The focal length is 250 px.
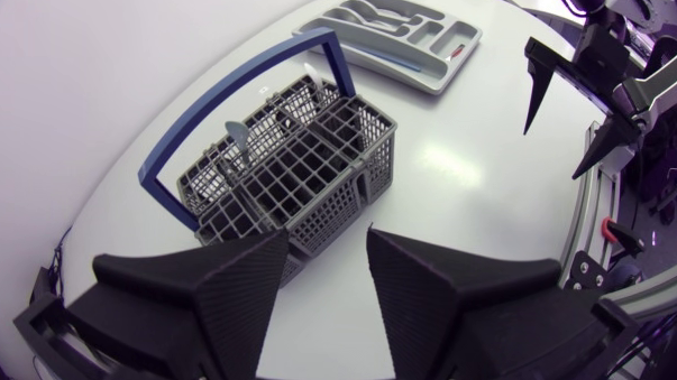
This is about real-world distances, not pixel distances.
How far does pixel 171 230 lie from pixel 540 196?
0.597 metres

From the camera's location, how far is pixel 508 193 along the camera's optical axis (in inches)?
11.98

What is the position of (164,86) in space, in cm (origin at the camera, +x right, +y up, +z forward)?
(-46.9, 27.0, 52.7)

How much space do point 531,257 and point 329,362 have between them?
0.943ft

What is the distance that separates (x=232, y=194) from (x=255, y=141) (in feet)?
0.211

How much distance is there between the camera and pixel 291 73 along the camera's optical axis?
1.632ft

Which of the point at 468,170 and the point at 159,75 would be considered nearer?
the point at 468,170

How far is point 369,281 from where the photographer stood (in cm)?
29.3

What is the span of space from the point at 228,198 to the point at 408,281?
0.690 feet

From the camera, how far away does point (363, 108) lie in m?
0.264

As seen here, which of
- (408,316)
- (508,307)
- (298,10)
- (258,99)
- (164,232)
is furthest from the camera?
(298,10)

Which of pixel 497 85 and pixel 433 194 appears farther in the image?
pixel 497 85

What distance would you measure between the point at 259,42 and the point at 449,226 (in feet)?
2.164

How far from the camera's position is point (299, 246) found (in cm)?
25.6

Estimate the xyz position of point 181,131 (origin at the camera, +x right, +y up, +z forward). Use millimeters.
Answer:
(-114, 40, 155)

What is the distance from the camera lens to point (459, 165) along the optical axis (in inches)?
13.31

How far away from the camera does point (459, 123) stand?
36.9 cm

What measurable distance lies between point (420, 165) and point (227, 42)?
0.637m

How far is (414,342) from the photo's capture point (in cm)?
6.3

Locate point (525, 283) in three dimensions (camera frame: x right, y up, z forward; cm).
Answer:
(4.1, -2.1, 4.2)

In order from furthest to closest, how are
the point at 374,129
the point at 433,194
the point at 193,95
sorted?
the point at 193,95
the point at 433,194
the point at 374,129

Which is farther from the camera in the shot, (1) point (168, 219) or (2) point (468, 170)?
(1) point (168, 219)

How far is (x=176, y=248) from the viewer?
0.355m
